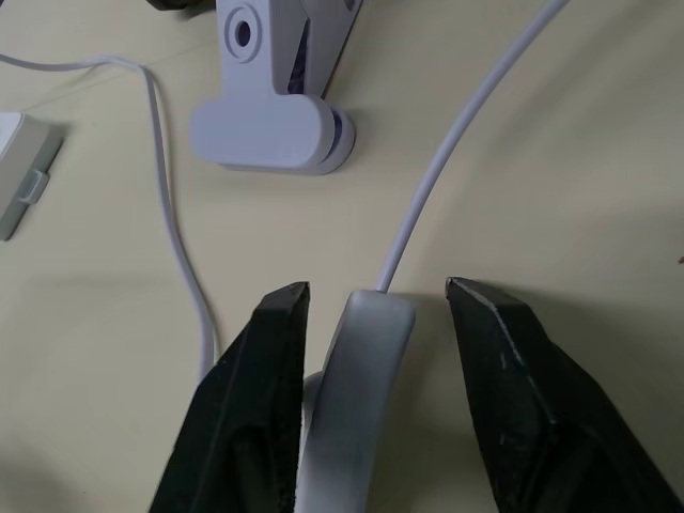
Next: the point at column 48, row 100 or the switch seen at column 358, row 395, which is closer to the camera?
Depth-wise, of the point at column 48, row 100 and the switch seen at column 358, row 395, the nearer is the switch seen at column 358, row 395.

The point at column 383, row 305 is how far from the camera (cm)? Round it.
The image puts the point at column 383, row 305 at a depth of 9 centimetres.

Tell me if the point at column 260, row 97 is beyond 30 centimetres from the camera. True or false?
False.

I want to know how far the point at column 352, row 361 is from the camera. [cm] Round it.
The camera is separated from the point at column 352, row 361 by 9 centimetres.

Given the point at column 168, row 173 and the point at column 285, row 35, return the one closer to the camera.
Of the point at column 168, row 173 and the point at column 285, row 35, nearest the camera position is the point at column 285, row 35.

From where this photo was taken, how far away is the point at column 486, row 166 (cm)? Round it.
The image puts the point at column 486, row 166 at a depth of 11 centimetres.

Straight-line distance, the switch seen at column 358, row 395 to the point at column 260, row 97 (cm)? Round it.
A string stretched from the switch seen at column 358, row 395 to the point at column 260, row 97 would measure 11 centimetres.

